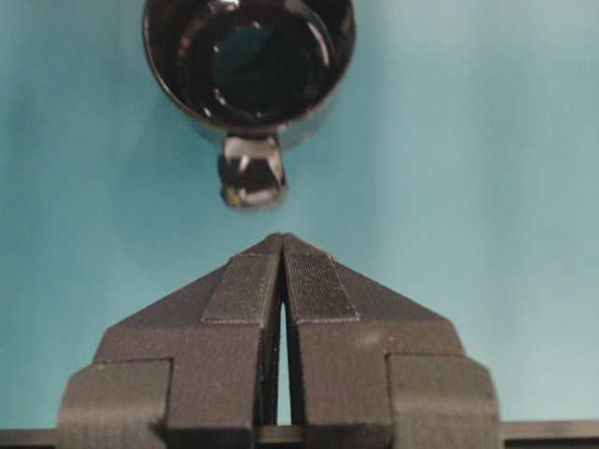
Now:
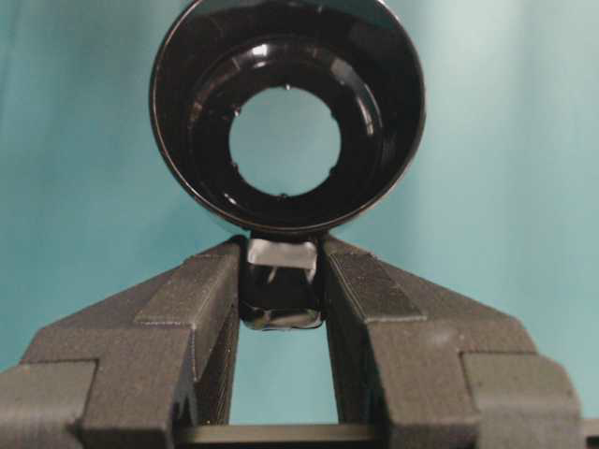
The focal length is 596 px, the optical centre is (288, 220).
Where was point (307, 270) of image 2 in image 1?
moved
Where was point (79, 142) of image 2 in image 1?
out of view
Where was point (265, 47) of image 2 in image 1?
out of view
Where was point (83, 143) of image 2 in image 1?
out of view
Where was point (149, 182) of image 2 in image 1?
out of view
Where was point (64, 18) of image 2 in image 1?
out of view
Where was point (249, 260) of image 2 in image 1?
moved
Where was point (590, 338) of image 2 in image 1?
[548, 98]
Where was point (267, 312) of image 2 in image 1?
moved
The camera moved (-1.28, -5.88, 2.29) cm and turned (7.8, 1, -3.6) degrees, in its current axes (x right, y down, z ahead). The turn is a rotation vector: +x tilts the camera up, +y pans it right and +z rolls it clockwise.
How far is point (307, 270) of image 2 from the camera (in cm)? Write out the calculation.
In image 1: it moved, so can't triangulate
Depth by eye ≈ 13.4 cm
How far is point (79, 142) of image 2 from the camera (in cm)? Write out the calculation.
In image 1: out of view, so can't triangulate
Depth by eye ≈ 25.0 cm
